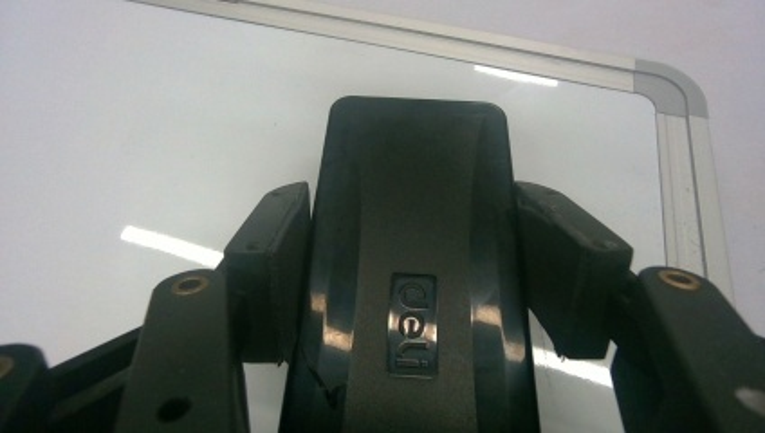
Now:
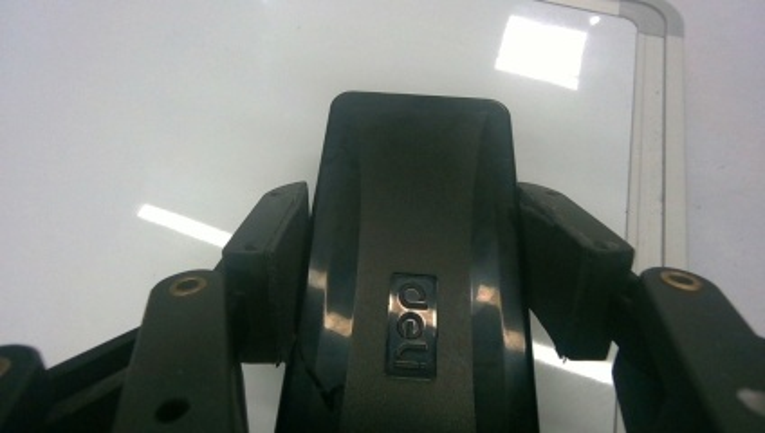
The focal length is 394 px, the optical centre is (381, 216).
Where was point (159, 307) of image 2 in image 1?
on the gripper
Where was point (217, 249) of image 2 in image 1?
hidden
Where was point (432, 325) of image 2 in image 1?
moved
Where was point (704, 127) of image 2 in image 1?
[737, 218]
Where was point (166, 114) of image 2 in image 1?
[124, 239]
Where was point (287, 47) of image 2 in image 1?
[263, 145]
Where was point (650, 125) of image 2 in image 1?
[682, 229]
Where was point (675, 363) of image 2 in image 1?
on the gripper
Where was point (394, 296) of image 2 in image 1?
moved
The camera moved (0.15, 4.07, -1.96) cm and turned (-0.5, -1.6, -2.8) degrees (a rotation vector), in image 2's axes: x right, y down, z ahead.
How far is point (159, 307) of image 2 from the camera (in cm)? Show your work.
Same point in image 1: it moves with the camera, so can't triangulate
Depth ≈ 6.2 cm
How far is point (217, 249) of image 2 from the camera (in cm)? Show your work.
Same point in image 1: hidden, so can't triangulate
Depth ≈ 12.4 cm
